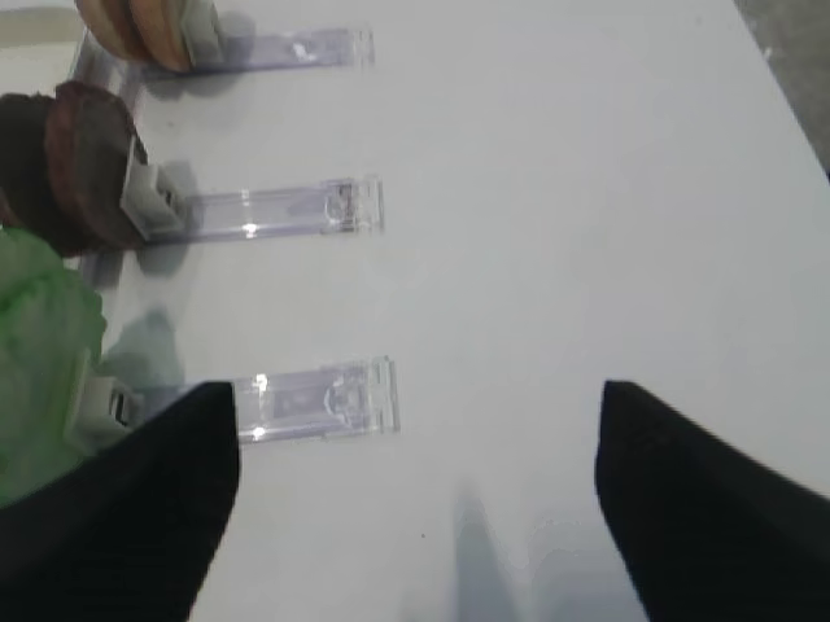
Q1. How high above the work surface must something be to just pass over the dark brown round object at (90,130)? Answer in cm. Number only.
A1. 9.4

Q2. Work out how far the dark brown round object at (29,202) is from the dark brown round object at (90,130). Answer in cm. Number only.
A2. 4.7

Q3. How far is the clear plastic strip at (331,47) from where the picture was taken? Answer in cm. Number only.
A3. 46.1

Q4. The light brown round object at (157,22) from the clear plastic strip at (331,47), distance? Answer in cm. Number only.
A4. 12.3

